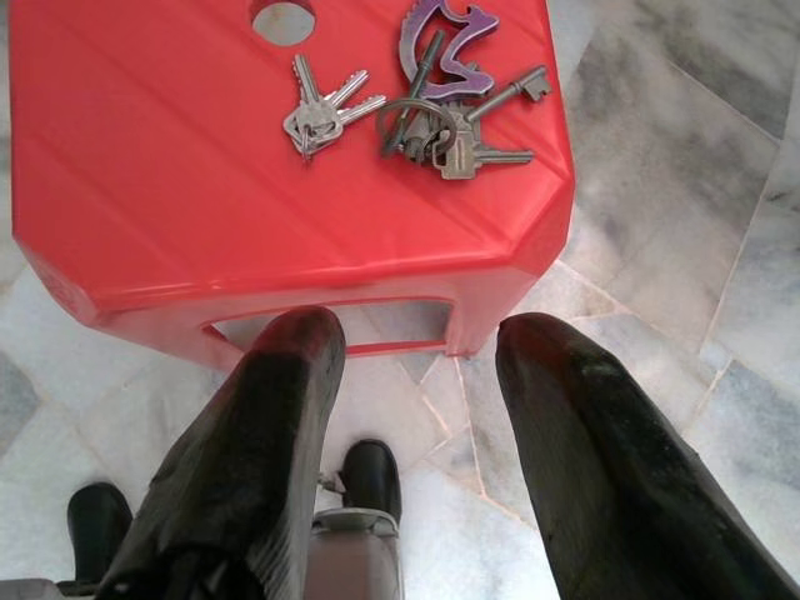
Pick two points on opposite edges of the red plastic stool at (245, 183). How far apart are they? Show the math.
Real size ~ 25.8 cm
Edge pixels: (14, 183), (573, 183)
Apparent size = 573 - 14 = 559 px
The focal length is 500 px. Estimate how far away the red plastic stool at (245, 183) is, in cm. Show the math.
Distance = focal length * real size / apparent size = 500 * 25.8 / 559 = 23.1 cm
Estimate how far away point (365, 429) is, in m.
0.638
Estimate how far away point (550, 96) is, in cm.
23.7
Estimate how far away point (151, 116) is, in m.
0.232
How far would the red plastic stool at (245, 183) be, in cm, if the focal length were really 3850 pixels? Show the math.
Distance = focal length * real size / apparent size = 3850 * 25.8 / 559 = 177.7 cm
